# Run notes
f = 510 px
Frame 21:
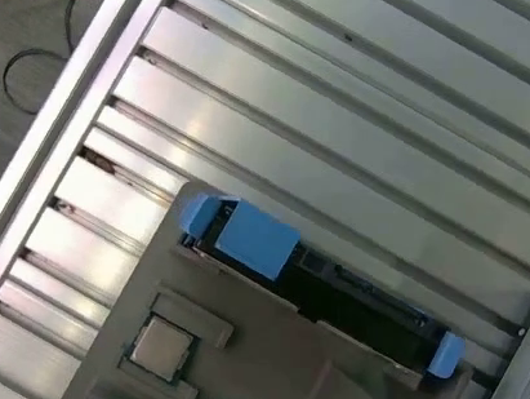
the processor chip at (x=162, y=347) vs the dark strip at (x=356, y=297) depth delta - 121 mm
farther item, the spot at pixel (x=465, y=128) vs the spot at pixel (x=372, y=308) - The spot at pixel (x=465, y=128)
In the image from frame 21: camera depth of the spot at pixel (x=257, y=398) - 331 mm
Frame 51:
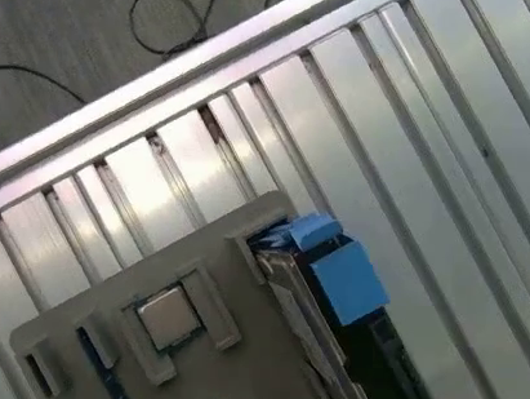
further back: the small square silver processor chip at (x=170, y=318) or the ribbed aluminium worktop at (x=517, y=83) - The ribbed aluminium worktop
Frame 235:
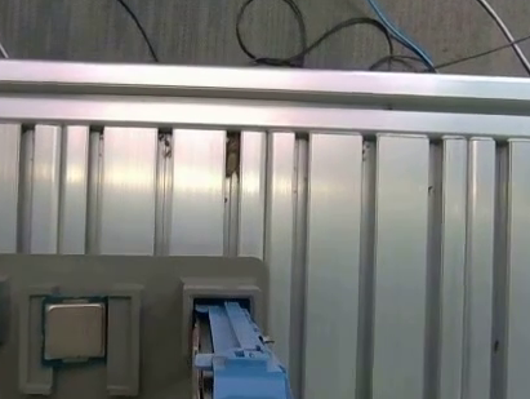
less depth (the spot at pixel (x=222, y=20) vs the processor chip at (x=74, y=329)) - The processor chip at (x=74, y=329)
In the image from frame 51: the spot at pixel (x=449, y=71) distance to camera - 380 mm
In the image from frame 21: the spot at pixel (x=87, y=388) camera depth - 316 mm
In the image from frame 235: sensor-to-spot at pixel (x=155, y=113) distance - 297 mm
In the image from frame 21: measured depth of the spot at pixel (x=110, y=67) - 348 mm
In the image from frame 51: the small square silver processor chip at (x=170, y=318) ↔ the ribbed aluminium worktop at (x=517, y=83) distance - 290 mm
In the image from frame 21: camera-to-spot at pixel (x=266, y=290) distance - 198 mm
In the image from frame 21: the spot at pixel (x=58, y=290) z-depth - 330 mm
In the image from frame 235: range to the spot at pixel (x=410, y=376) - 306 mm
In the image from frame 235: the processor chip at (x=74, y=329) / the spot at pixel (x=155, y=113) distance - 131 mm
